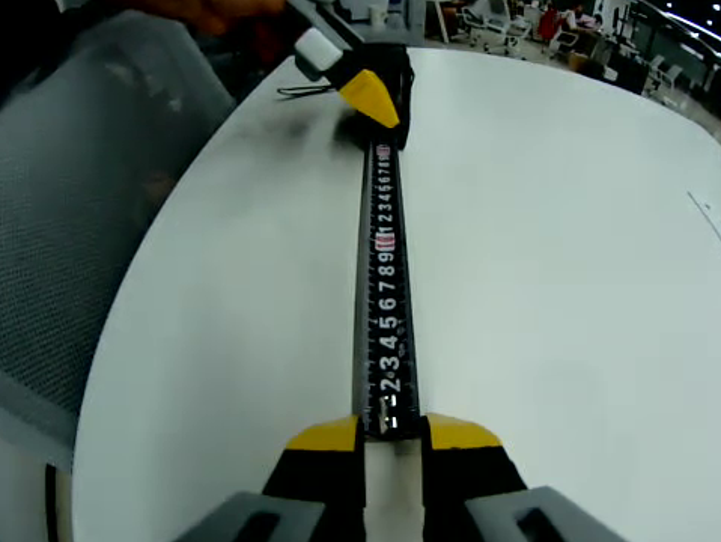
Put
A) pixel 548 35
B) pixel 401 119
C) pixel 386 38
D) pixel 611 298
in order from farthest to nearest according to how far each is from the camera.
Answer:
pixel 548 35, pixel 386 38, pixel 401 119, pixel 611 298

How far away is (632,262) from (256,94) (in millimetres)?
486

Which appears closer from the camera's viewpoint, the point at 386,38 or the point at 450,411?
the point at 450,411

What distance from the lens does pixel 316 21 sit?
200 mm

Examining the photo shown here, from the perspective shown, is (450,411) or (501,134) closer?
(450,411)

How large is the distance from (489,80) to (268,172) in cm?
36.9

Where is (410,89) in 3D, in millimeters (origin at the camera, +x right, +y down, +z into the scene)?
(37, -151, 231)

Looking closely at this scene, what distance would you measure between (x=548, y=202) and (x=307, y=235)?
180 mm

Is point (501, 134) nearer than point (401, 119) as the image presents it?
No

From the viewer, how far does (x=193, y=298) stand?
0.582 ft

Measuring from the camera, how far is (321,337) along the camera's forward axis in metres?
0.156

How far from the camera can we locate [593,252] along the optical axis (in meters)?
0.178

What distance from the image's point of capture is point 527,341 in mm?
145

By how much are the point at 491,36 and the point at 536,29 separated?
102.2 cm

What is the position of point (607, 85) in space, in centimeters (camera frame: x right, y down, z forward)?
(57.0, -46.6, 49.2)

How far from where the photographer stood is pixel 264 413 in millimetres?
134

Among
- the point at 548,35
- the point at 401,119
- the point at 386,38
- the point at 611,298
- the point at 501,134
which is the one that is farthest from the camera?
the point at 548,35

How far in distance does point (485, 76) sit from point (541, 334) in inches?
17.55

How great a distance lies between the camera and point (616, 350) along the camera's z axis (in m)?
0.133

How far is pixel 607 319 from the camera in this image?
146 mm

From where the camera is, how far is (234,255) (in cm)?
19.7

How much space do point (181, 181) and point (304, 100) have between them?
18.4 cm

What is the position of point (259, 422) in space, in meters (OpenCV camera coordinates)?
(-0.049, 0.069, 0.131)
